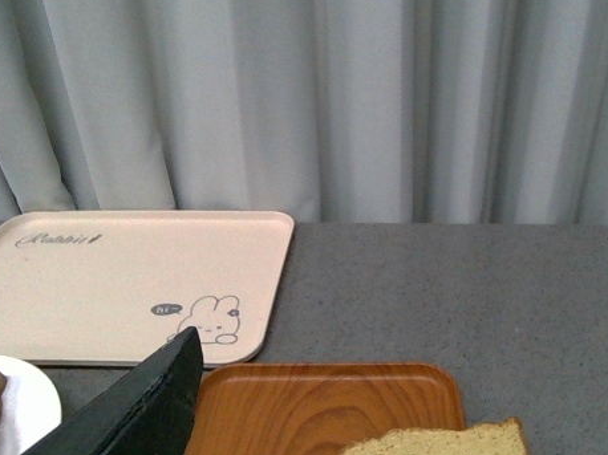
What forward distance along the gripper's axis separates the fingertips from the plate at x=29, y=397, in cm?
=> 20.7 centimetres
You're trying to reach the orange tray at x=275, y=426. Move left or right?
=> Left
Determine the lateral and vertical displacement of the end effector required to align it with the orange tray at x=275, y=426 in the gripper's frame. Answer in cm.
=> Left 8.0 centimetres, down 28.1 centimetres
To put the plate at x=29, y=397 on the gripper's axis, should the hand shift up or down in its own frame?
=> Down
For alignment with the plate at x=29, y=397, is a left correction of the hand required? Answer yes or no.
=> Yes
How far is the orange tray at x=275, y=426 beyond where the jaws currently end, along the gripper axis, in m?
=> 0.204 metres
